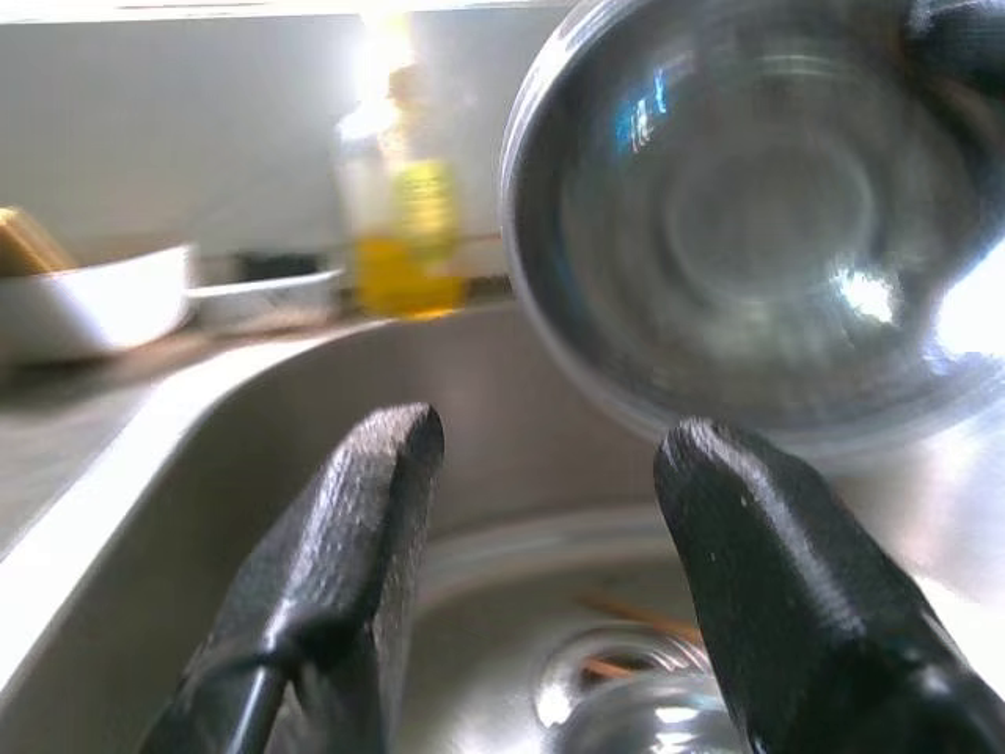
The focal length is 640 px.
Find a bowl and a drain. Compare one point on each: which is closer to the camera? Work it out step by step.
Bowl: pixel (751, 208), depth ≈ 19.6 cm
Drain: pixel (608, 652), depth ≈ 40.4 cm
Depths: 19.6 < 40.4
Closer to the camera: bowl
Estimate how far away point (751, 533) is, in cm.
7.0
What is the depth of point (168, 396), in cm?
31.0
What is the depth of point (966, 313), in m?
0.18
